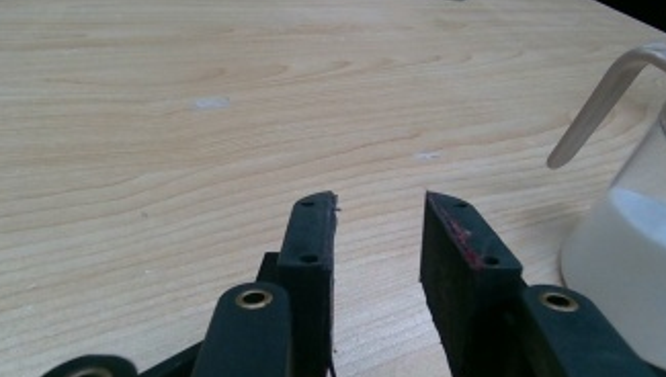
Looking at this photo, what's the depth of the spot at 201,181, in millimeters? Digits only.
205
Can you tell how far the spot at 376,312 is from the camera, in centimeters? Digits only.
16.6
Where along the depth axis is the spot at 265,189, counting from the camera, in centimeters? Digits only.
20.8
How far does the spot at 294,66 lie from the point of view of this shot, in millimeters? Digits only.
309
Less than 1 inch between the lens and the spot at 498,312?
No
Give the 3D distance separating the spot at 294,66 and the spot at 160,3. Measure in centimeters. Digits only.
13.2
